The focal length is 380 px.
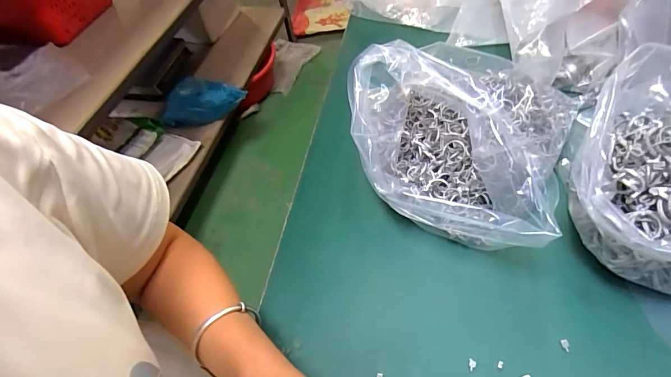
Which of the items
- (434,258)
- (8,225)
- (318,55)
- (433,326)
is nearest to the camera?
(8,225)

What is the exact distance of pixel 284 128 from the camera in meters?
1.551

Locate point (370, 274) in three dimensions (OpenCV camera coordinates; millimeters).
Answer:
(36, 90, 406)

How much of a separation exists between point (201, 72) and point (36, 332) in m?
1.535

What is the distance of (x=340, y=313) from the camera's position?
1.253 ft

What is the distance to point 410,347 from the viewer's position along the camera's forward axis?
35.6cm

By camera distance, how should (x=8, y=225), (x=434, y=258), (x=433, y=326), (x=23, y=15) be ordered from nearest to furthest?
1. (x=8, y=225)
2. (x=433, y=326)
3. (x=434, y=258)
4. (x=23, y=15)

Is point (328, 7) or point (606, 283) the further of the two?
point (328, 7)

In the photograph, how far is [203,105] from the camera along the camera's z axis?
1315mm

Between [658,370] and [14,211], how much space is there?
475 mm

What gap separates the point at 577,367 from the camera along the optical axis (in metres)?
0.331

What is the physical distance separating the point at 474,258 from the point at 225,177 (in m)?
1.190

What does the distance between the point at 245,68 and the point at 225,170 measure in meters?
0.428

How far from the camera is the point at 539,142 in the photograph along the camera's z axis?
0.428m

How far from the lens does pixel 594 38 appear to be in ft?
1.675

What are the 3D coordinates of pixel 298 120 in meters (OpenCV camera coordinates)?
(-0.149, -0.276, 1.553)

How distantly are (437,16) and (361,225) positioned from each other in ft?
1.463

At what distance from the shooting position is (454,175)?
1.334ft

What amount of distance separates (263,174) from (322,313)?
43.11 inches

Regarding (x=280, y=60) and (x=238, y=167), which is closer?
(x=238, y=167)

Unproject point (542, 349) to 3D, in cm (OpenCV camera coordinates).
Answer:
(18.5, 14.4, 34.2)

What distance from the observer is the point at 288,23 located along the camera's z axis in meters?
1.947

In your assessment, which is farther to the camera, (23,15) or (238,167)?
(238,167)
